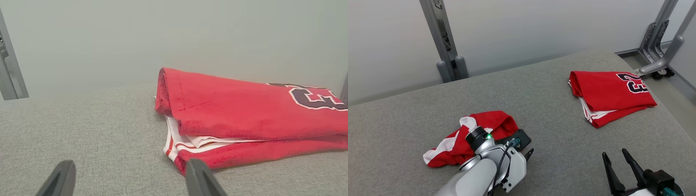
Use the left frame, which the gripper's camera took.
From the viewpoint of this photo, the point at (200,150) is 10.4 in away.
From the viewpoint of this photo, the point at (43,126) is 13.0 in away.
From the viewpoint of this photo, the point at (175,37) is 29.8 in away.
